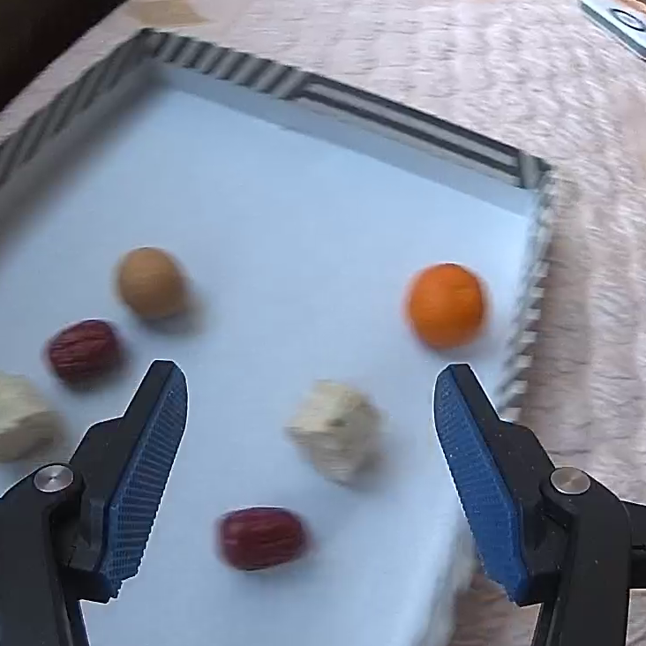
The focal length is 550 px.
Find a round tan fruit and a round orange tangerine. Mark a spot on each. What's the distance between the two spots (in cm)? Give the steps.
Round tan fruit: pixel (150, 281), depth ≈ 18.7 cm
Round orange tangerine: pixel (446, 306), depth ≈ 19.2 cm
Offset across the image ≈ 10.6 cm
Depth offset = 19.2 - 18.7 = 0.5 cm
Straight-line distance = sqrt(offset across the image^2 + depth offset^2) = sqrt(10.6^2 + 0.5^2) = 10.6 cm
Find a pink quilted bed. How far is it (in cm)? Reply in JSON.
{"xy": [581, 165], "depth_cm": 29.6}
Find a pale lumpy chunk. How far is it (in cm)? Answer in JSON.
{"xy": [9, 418], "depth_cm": 14.1}
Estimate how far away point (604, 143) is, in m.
0.317
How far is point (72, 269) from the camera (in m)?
0.212
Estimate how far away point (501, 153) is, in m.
0.240
